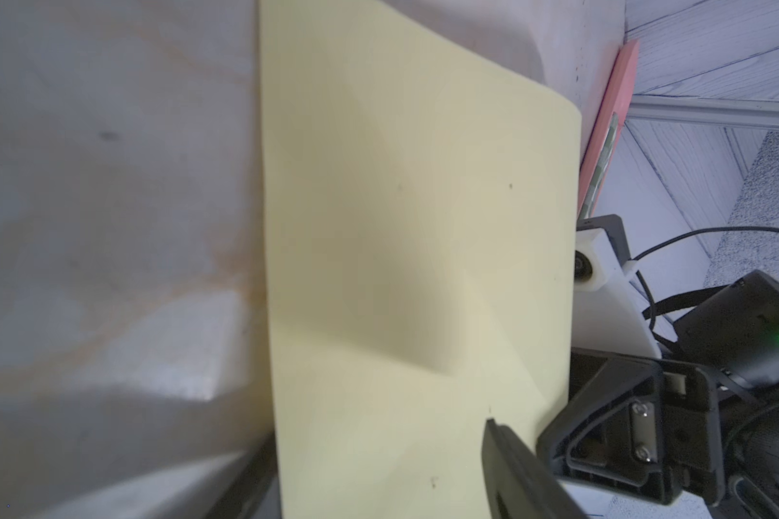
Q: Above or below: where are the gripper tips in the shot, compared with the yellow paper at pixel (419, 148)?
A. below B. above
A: A
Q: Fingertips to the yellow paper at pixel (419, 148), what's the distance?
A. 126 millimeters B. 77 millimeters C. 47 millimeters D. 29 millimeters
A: B
